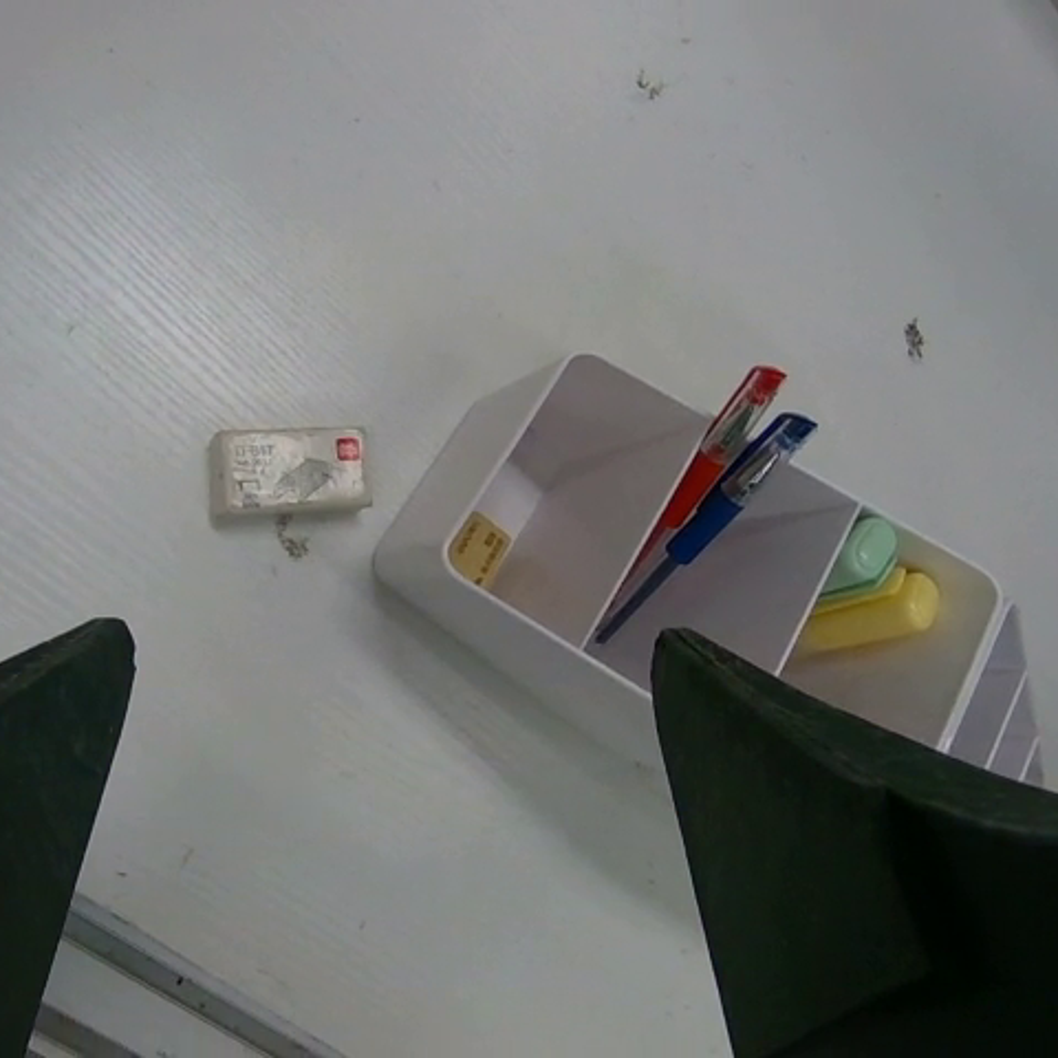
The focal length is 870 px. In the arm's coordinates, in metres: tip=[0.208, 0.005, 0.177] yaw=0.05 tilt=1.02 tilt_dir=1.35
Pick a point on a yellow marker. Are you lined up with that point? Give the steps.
Yellow marker: pixel (900, 616)
Going straight down, the gripper lands at: (213, 624)
Offset right in the picture ≈ 0.197 m
Offset up in the picture ≈ 0.004 m
Picture right, in the arm's axes = (cos(yaw), sin(yaw)) = (cos(0.05), sin(0.05)) = (0.999, 0.050)
Picture up, in the arm's axes = (-sin(yaw), cos(yaw)) = (-0.050, 0.999)
Move = offset right × picture right + offset up × picture up = 0.197 × (0.999, 0.050) + 0.004 × (-0.050, 0.999) = (0.197, 0.014) m
Target = tip + move = (0.208, 0.005) + (0.197, 0.014) = (0.405, 0.019) m
Length of the move = √(0.197² + 0.014²) = 0.197 m
Lined up (within 0.02 m)? 0.197 ≥ 0.02, so no
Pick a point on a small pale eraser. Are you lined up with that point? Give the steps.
Small pale eraser: pixel (267, 472)
Going straight down, the gripper lands at: (213, 624)
Offset right in the picture ≈ 0.015 m
Offset up in the picture ≈ 0.052 m
Picture right, in the arm's axes = (cos(yaw), sin(yaw)) = (cos(0.05), sin(0.05)) = (0.999, 0.050)
Picture up, in the arm's axes = (-sin(yaw), cos(yaw)) = (-0.050, 0.999)
Move = offset right × picture right + offset up × picture up = 0.015 × (0.999, 0.050) + 0.052 × (-0.050, 0.999) = (0.012, 0.053) m
Target = tip + move = (0.208, 0.005) + (0.012, 0.053) = (0.220, 0.058) m
Length of the move = √(0.012² + 0.053²) = 0.054 m
Lined up (within 0.02 m)? 0.054 ≥ 0.02, so no
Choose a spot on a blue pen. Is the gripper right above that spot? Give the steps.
Blue pen: pixel (783, 439)
Going straight down, the gripper lands at: (213, 624)
Offset right in the picture ≈ 0.152 m
Offset up in the picture ≈ 0.058 m
Picture right, in the arm's axes = (cos(yaw), sin(yaw)) = (cos(0.05), sin(0.05)) = (0.999, 0.050)
Picture up, in the arm's axes = (-sin(yaw), cos(yaw)) = (-0.050, 0.999)
Move = offset right × picture right + offset up × picture up = 0.152 × (0.999, 0.050) + 0.058 × (-0.050, 0.999) = (0.149, 0.066) m
Target = tip + move = (0.208, 0.005) + (0.149, 0.066) = (0.357, 0.071) m
Length of the move = √(0.149² + 0.066²) = 0.163 m
Lined up (within 0.02 m)? 0.163 ≥ 0.02, so no
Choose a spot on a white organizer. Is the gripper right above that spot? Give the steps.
White organizer: pixel (571, 457)
Going straight down, the gripper lands at: (213, 624)
Offset right in the picture ≈ 0.138 m
Offset up in the picture ≈ 0.068 m
Picture right, in the arm's axes = (cos(yaw), sin(yaw)) = (cos(0.05), sin(0.05)) = (0.999, 0.050)
Picture up, in the arm's axes = (-sin(yaw), cos(yaw)) = (-0.050, 0.999)
Move = offset right × picture right + offset up × picture up = 0.138 × (0.999, 0.050) + 0.068 × (-0.050, 0.999) = (0.134, 0.075) m
Target = tip + move = (0.208, 0.005) + (0.134, 0.075) = (0.342, 0.080) m
Length of the move = √(0.134² + 0.075²) = 0.154 m
Lined up (within 0.02 m)? 0.154 ≥ 0.02, so no
